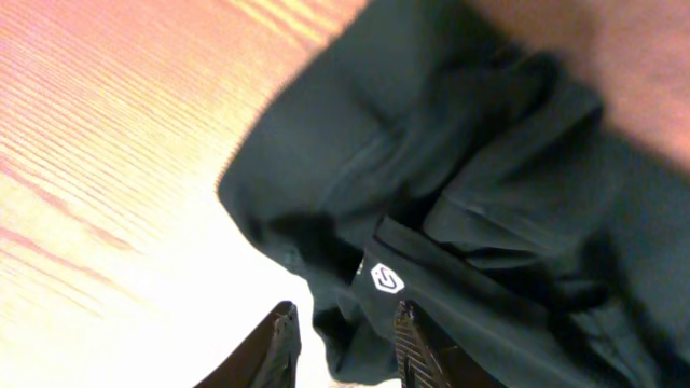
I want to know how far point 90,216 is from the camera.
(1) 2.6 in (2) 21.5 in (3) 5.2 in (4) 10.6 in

(4)

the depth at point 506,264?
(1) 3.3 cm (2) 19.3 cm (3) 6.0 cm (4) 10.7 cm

(2)

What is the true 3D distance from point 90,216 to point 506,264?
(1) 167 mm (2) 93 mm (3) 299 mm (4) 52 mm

(3)

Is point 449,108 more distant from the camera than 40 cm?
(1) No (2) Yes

(1)

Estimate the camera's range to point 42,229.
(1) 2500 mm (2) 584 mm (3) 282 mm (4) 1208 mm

(3)

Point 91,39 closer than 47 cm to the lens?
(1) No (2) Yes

(2)

